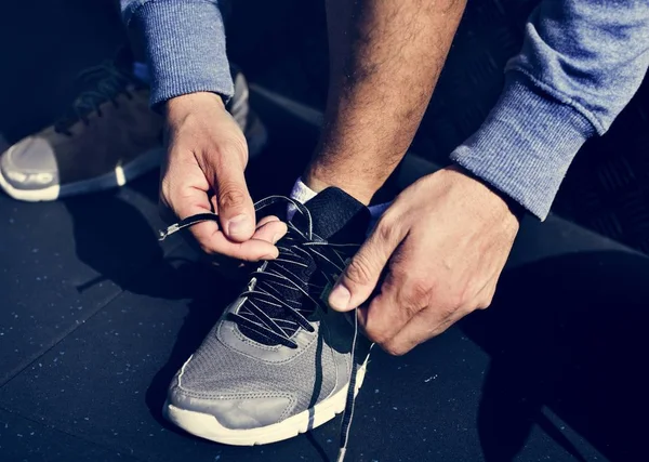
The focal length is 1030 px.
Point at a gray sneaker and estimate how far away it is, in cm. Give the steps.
Position in the image: (280, 338)
Edges: (226, 441), (349, 197)
Span in pixels = √((349 - 226)² + (441 - 197)²) = 273 px
Physical span ≈ 20.0 cm
Distance from the camera = focal length · physical span / span in pixels = 1030 · 20.0 / 273 = 75.5 cm
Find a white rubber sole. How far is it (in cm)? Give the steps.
Position in the image: (264, 432)
Edges: (171, 421), (357, 393)
Span in pixels = √((357 - 171)² + (421 - 393)²) = 188 px
Physical span ≈ 13.3 cm
Distance from the camera = focal length · physical span / span in pixels = 1030 · 13.3 / 188 = 72.9 cm
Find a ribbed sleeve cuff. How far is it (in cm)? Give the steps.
Position in the image: (526, 144)
Edges: (505, 194), (546, 94)
Span in pixels = √((546 - 505)² + (194 - 94)²) = 108 px
Physical span ≈ 7.3 cm
Distance from the camera = focal length · physical span / span in pixels = 1030 · 7.3 / 108 = 69.6 cm
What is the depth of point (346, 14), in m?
0.737
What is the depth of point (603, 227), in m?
0.950
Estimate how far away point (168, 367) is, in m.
0.791
